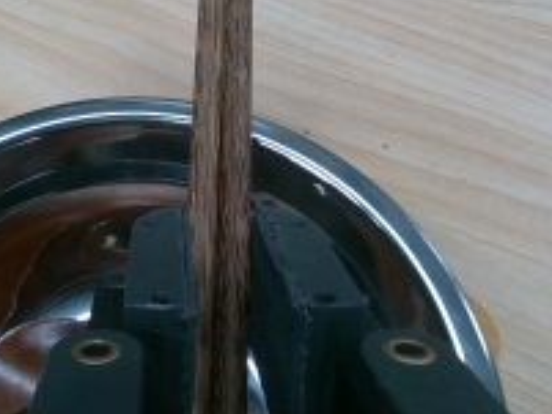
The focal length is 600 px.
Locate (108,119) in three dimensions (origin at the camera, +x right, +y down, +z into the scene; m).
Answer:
(-0.039, -0.021, 0.136)

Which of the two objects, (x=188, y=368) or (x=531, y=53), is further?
(x=531, y=53)

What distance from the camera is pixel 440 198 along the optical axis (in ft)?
0.649

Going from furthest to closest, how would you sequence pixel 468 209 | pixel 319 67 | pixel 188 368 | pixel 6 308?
pixel 319 67 → pixel 468 209 → pixel 6 308 → pixel 188 368

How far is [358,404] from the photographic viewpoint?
71mm

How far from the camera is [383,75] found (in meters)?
0.225

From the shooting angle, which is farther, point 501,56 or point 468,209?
point 501,56

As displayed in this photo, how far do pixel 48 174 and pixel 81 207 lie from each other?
0.037 ft

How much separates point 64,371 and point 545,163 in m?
0.186

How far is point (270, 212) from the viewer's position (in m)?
0.104

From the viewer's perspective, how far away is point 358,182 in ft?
0.441

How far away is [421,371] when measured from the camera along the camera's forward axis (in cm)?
7.0

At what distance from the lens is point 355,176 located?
0.444ft

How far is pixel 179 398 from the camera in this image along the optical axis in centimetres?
7.5

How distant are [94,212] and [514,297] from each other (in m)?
0.120

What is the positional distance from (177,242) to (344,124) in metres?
0.129

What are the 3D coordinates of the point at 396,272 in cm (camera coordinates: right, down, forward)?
(2.4, 1.4, 12.9)

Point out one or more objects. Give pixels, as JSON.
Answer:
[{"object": "chopsticks", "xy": [221, 97]}]
